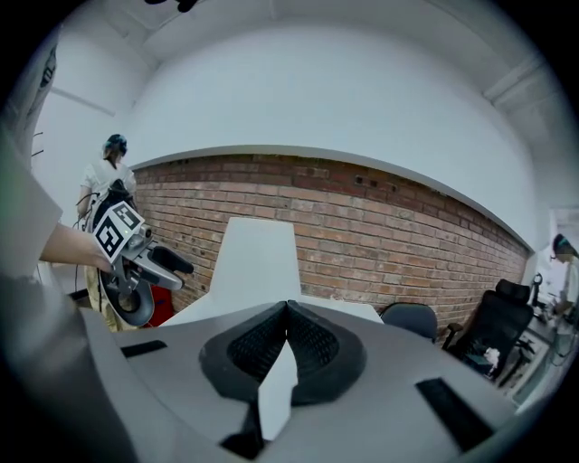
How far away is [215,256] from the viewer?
74.3 centimetres

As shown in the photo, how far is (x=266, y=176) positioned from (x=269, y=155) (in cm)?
12.1

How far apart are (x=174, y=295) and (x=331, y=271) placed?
1.175 metres

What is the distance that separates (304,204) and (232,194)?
0.392 meters

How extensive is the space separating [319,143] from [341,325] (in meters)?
0.595

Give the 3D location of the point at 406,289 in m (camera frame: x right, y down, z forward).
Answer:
(0.656, 0.322, 0.597)

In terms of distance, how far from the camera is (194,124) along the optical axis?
560 millimetres

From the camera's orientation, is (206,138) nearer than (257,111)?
No

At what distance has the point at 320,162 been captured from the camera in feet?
2.050

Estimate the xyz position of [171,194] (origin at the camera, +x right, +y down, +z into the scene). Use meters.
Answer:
(-0.842, -0.269, 0.774)

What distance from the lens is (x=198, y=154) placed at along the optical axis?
63.3cm

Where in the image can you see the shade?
(258, 259)

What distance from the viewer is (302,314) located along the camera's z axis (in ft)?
0.285

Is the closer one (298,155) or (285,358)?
(285,358)

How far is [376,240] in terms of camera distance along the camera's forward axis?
612mm

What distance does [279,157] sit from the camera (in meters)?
0.652

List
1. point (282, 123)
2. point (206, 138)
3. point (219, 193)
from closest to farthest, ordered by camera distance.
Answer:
point (282, 123) → point (206, 138) → point (219, 193)

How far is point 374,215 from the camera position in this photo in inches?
23.90
